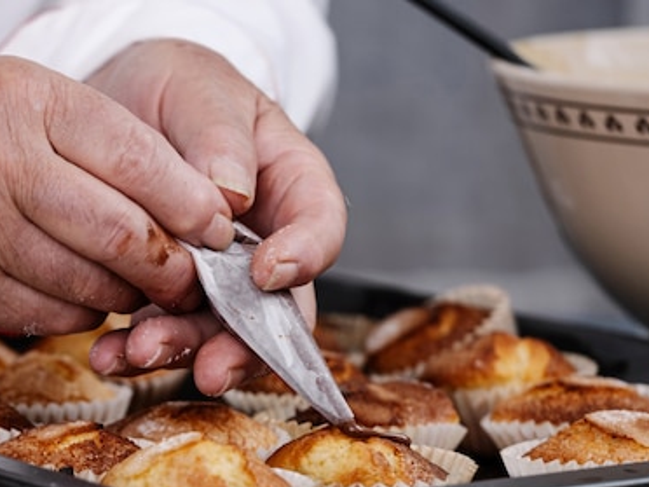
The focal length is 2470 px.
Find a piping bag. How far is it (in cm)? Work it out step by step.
Position in the image: (269, 325)
Edges: (187, 243), (351, 428)
Apparent span = sqrt((351 - 187)^2 + (428 - 243)^2) = 247 px
True span ≈ 8.5 cm
Depth = focal length * true span / apparent span = 2470 * 8.5 / 247 = 85.0 cm
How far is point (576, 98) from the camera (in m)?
1.047
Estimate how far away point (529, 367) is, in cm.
101.9
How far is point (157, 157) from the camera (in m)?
0.826
